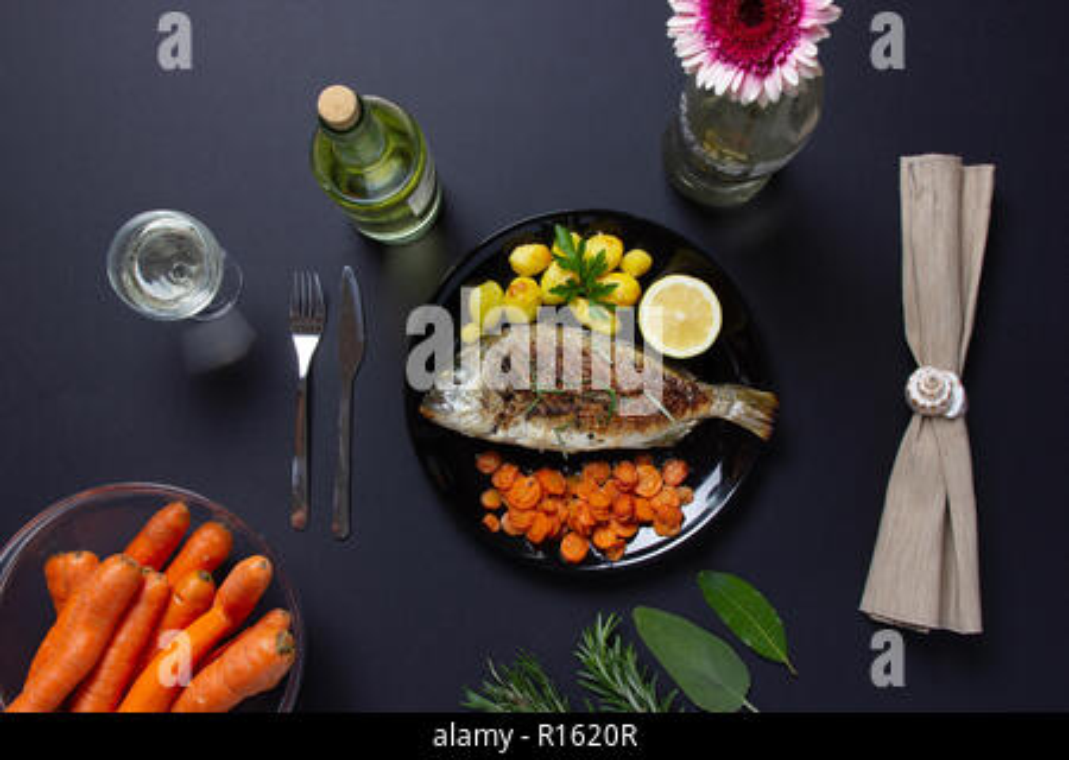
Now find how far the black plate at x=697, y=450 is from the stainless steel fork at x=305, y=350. ~304mm
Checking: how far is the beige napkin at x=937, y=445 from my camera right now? ~725mm
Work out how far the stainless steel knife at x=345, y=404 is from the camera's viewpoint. ~750mm
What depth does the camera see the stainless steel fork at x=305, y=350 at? ~753mm
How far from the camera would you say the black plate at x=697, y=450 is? ~741mm
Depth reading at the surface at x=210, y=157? ~772mm
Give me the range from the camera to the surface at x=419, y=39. ~770mm
